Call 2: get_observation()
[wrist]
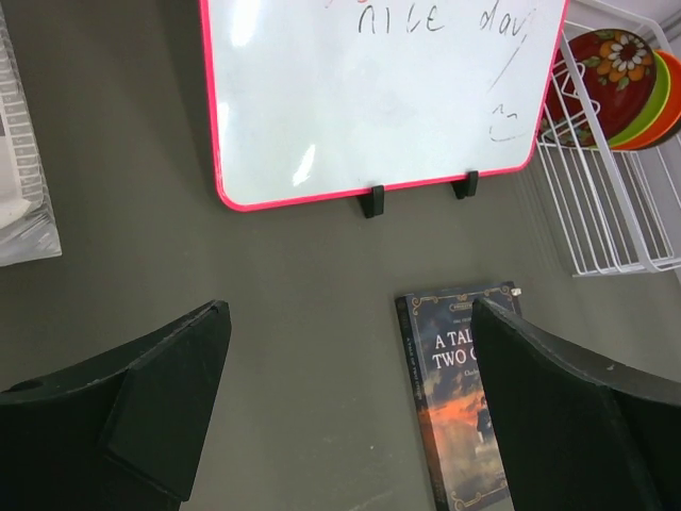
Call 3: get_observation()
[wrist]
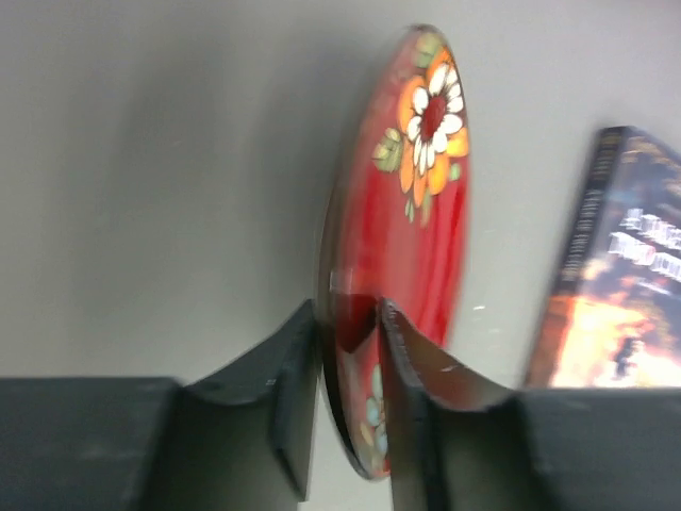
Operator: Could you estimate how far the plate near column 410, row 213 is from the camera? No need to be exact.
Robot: In this image, the depth of the plate near column 410, row 213 is roughly 16 cm.
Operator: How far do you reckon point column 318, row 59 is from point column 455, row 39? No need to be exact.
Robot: In the real scene, point column 318, row 59 and point column 455, row 39 are separated by 8 cm, point to point.
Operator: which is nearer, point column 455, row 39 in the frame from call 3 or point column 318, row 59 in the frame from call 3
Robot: In the depth comparison of point column 455, row 39 in the frame from call 3 and point column 318, row 59 in the frame from call 3, the closer one is point column 318, row 59 in the frame from call 3.
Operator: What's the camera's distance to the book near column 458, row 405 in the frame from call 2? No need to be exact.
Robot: The range from the camera to the book near column 458, row 405 in the frame from call 2 is 41 cm.
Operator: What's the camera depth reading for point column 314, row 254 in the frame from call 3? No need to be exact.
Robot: The camera is separated from point column 314, row 254 in the frame from call 3 by 19 cm.
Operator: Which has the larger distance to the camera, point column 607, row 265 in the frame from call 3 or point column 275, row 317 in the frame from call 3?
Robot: Seen from the camera, of point column 607, row 265 in the frame from call 3 and point column 275, row 317 in the frame from call 3 the further one is point column 607, row 265 in the frame from call 3.
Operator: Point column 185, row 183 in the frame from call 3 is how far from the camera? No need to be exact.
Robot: From the lens, point column 185, row 183 in the frame from call 3 is about 17 cm away.
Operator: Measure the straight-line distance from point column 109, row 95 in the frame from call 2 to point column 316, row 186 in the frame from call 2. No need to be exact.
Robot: The straight-line distance between point column 109, row 95 in the frame from call 2 and point column 316, row 186 in the frame from call 2 is 20 cm.
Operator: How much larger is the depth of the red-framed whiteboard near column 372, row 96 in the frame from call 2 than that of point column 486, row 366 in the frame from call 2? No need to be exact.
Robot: Behind point column 486, row 366 in the frame from call 2, at a greater camera distance, sits the red-framed whiteboard near column 372, row 96 in the frame from call 2, by 25 cm.
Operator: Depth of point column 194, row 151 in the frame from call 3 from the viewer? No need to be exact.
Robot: Along the camera's viewing axis, point column 194, row 151 in the frame from call 3 is 17 cm out.
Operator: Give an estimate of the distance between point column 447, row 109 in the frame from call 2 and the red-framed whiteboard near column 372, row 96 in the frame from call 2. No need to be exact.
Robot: Point column 447, row 109 in the frame from call 2 and the red-framed whiteboard near column 372, row 96 in the frame from call 2 sit about 10 cm from each other.
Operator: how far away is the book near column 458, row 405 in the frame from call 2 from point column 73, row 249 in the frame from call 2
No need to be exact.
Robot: From point column 73, row 249 in the frame from call 2 to the book near column 458, row 405 in the frame from call 2 it is 36 cm.
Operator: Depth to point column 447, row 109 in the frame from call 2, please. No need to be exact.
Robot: The z-distance from the camera to point column 447, row 109 in the frame from call 2 is 44 cm.
